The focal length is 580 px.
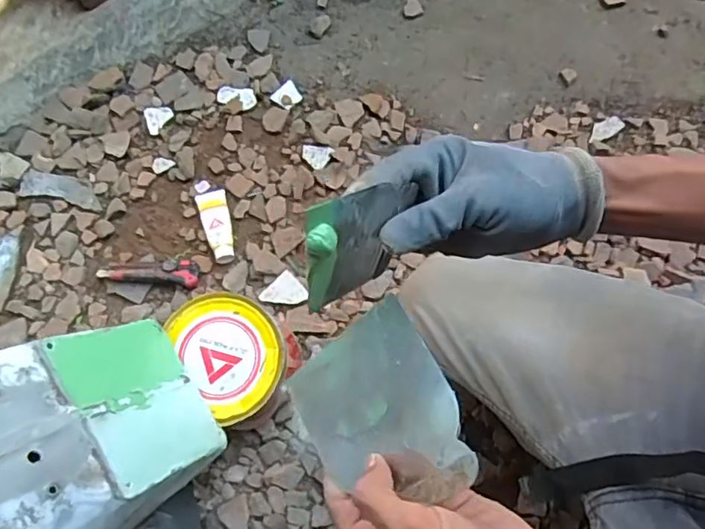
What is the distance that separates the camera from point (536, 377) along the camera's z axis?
55.6 centimetres

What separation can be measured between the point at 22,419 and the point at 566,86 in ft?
2.728

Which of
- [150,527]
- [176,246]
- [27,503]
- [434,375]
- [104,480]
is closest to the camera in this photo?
[434,375]

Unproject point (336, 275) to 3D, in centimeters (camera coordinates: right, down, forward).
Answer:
(-1.0, 0.7, 36.5)

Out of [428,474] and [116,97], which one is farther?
[116,97]

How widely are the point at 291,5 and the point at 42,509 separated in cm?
81.8

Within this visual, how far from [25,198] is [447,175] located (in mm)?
760

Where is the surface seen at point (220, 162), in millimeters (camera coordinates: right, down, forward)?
(-203, -157, 897)

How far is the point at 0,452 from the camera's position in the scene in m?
0.432

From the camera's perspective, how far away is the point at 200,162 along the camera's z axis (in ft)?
2.943

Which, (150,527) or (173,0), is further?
(173,0)

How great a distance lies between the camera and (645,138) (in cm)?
86.8

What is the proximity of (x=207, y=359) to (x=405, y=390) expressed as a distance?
0.363 metres

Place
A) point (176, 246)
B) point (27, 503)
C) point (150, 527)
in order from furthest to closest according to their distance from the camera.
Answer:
point (176, 246)
point (150, 527)
point (27, 503)

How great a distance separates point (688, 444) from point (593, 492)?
0.083 m

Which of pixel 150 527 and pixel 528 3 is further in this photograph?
pixel 528 3

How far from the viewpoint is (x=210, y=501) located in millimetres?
761

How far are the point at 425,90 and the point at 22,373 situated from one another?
0.685 metres

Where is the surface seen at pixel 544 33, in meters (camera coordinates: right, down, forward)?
(0.303, -0.365, 0.919)

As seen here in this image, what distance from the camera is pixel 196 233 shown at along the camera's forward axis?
86.9 centimetres

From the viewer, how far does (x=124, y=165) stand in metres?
0.899

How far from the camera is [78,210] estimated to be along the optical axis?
0.883 meters

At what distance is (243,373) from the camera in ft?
2.159
